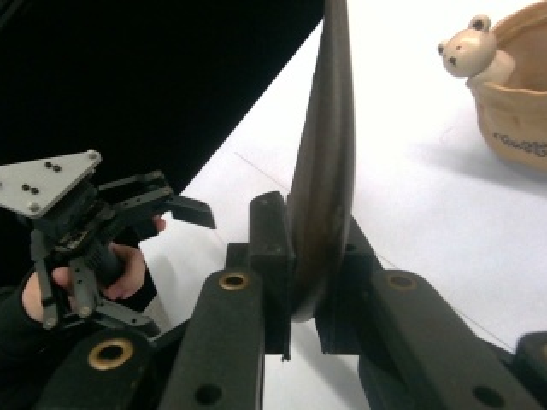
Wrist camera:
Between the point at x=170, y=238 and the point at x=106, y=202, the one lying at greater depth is the point at x=170, y=238.
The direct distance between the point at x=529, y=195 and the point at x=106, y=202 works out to 30.0 centimetres.
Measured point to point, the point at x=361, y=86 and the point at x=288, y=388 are 31.3 centimetres apart.
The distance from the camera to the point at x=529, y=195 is 24.0 centimetres.
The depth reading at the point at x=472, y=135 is 28.9 centimetres.
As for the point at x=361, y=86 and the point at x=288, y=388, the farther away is the point at x=361, y=86.
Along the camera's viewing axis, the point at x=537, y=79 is 25.0 centimetres out.
